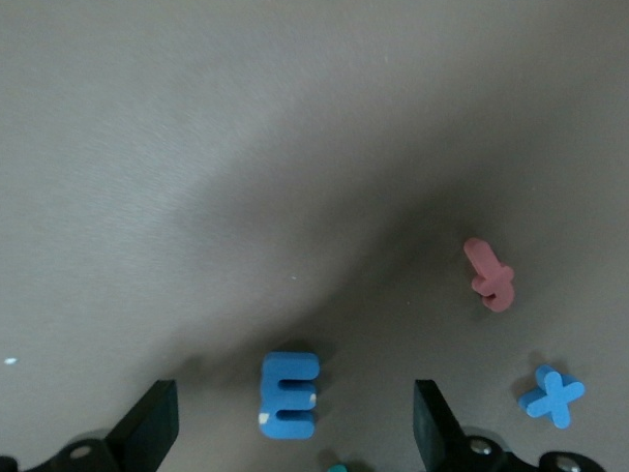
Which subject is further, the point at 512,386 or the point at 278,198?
the point at 512,386

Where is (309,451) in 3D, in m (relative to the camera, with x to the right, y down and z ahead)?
(-0.002, 0.100, 0.184)

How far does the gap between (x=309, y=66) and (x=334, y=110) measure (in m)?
0.02

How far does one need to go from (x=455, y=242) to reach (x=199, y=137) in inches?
4.73

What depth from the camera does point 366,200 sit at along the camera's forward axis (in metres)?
0.17

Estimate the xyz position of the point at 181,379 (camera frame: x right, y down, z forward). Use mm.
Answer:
(-58, 62, 174)

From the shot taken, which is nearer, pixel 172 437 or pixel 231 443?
pixel 172 437

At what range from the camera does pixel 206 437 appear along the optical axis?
0.18 metres

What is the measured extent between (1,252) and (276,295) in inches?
4.38

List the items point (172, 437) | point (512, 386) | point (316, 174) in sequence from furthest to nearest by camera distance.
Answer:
1. point (512, 386)
2. point (316, 174)
3. point (172, 437)

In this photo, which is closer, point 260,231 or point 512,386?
point 260,231

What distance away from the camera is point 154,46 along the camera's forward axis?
158mm

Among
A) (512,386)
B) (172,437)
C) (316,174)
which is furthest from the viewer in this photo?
(512,386)

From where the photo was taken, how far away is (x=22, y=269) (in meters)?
0.16

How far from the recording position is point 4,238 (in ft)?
0.53

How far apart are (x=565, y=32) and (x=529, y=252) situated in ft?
0.33

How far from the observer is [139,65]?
15.8 centimetres

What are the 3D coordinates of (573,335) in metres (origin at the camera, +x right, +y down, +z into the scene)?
(0.126, 0.049, 0.192)

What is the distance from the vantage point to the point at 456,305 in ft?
0.60

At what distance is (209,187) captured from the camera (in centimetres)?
16.6

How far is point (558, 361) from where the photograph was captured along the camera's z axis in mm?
192

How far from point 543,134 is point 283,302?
139 mm

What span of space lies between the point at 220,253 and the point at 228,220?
0.01 meters
